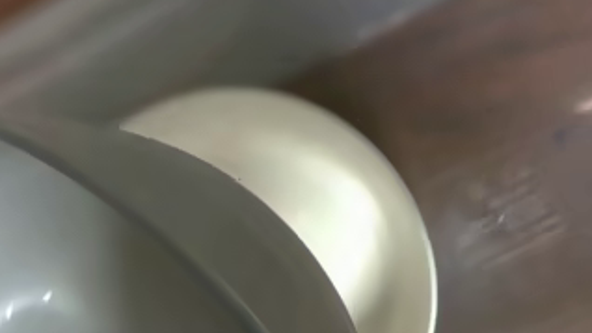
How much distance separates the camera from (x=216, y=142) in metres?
0.178

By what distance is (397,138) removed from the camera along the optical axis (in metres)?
0.227

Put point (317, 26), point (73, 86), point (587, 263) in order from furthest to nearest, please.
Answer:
point (73, 86), point (317, 26), point (587, 263)

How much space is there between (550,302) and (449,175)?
60 mm

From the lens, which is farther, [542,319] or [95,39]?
[95,39]

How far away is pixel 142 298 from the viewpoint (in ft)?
0.399

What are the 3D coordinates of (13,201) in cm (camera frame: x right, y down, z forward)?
(-5.5, 0.7, 12.5)

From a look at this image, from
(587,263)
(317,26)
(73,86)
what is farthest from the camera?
(73,86)

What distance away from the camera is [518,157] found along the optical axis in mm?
217

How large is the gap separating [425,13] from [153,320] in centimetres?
15.7

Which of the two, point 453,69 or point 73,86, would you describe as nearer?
point 453,69

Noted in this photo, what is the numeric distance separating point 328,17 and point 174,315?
148mm

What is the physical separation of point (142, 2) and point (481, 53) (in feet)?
0.438

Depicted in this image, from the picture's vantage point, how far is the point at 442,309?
8.63 inches

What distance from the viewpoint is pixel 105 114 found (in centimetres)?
25.3

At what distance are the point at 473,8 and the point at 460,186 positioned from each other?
2.61 inches

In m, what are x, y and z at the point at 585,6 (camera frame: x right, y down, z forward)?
(0.106, -0.059, 0.215)

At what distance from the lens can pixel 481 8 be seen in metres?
0.223

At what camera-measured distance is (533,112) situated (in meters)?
0.217

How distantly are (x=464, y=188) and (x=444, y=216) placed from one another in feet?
0.042

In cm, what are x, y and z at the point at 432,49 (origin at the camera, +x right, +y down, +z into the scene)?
(5.2, -4.4, 22.6)

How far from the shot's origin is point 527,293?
21.3cm
